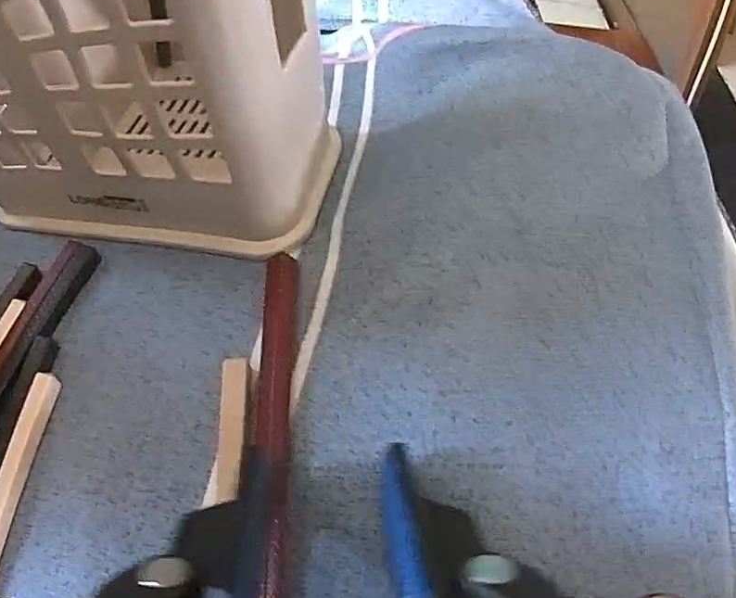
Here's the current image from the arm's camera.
Input: Check: the blue towel @ (524, 238) nearer than 11 cm to camera?
Output: No
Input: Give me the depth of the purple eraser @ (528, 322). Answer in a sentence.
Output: I can't tell, because I don't see any purple eraser.
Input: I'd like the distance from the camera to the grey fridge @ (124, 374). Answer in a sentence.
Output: I don't see a grey fridge.
